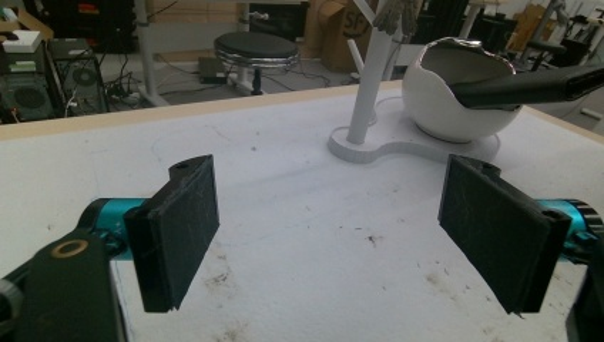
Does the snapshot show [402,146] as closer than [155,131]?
No

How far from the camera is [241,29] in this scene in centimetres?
178.7

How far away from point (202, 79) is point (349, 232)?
2004mm

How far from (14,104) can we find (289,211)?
132.5 cm

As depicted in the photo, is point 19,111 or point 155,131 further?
point 19,111

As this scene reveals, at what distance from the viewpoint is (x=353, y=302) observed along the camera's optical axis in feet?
0.644

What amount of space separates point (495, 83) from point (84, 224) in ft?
1.148

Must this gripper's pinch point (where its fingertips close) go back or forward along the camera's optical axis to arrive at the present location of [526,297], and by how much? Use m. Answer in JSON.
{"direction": "back", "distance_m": 0.043}

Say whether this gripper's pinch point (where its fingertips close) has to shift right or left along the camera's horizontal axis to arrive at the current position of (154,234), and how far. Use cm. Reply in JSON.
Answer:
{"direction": "left", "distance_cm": 4.2}

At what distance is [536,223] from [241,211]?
0.684 ft

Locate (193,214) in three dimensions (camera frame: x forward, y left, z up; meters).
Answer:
(0.084, 0.030, -0.012)

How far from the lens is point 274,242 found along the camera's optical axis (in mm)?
227

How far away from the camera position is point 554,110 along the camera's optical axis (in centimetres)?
263.7

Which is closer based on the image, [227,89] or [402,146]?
[402,146]

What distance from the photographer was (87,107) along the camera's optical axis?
135.5cm

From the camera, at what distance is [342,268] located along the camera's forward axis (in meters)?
0.217

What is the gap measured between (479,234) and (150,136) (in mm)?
317

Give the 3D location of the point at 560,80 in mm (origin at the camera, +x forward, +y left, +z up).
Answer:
(261, -220, 77)

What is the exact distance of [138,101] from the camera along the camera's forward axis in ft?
5.439

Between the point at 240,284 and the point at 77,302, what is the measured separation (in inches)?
6.10

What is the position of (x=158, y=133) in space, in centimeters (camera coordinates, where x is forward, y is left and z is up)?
(32.7, 15.2, 4.0)

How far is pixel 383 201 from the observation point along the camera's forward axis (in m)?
0.285

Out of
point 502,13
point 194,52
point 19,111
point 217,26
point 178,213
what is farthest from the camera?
point 502,13

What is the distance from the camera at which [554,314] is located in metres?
0.210

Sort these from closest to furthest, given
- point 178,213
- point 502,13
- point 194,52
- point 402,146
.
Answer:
point 178,213 → point 402,146 → point 194,52 → point 502,13

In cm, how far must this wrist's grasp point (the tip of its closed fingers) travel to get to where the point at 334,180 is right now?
18.9

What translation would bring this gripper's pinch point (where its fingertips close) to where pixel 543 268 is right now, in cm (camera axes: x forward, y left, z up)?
(-4.6, -4.4, -1.4)
